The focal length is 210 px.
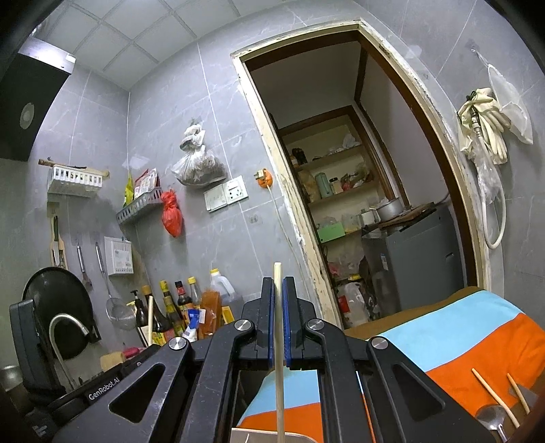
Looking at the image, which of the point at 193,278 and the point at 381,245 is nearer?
the point at 193,278

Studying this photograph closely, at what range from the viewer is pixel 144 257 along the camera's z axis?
2.856 ft

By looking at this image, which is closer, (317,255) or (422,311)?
(422,311)

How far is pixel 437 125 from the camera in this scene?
59.1 centimetres

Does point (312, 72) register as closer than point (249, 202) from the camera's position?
No

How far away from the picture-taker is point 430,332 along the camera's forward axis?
27.6cm

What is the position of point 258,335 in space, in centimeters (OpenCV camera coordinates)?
(-0.6, 4.3, 7.8)

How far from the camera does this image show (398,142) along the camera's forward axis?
1.29 m

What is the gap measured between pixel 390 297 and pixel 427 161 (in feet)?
2.89

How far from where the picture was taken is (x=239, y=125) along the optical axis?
760 millimetres

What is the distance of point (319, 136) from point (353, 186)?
0.65m

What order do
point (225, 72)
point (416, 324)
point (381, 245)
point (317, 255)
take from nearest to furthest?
point (416, 324)
point (317, 255)
point (225, 72)
point (381, 245)

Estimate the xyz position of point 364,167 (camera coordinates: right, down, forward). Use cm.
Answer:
(91.2, -62.5, 190.4)

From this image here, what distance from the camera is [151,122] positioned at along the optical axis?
88.0cm

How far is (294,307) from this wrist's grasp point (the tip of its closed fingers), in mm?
37

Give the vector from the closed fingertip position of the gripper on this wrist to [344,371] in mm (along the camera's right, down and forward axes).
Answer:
(22, 10, -75)

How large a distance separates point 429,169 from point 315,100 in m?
1.21

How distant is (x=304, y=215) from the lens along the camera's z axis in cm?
73.6

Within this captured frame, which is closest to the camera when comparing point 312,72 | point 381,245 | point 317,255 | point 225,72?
point 317,255

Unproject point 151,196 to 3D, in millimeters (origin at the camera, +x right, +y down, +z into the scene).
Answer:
(-506, -140, 752)

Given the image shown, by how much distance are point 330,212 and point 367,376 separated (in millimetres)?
2022

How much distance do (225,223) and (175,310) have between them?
1.320 ft

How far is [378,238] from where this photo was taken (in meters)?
1.07

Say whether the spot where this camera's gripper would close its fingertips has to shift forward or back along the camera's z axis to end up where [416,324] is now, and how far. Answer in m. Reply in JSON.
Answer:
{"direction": "forward", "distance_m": 0.190}

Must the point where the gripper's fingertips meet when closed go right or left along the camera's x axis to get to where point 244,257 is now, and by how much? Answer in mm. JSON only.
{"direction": "left", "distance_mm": 109}

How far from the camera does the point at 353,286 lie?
1.58m

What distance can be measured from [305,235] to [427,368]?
0.57 meters
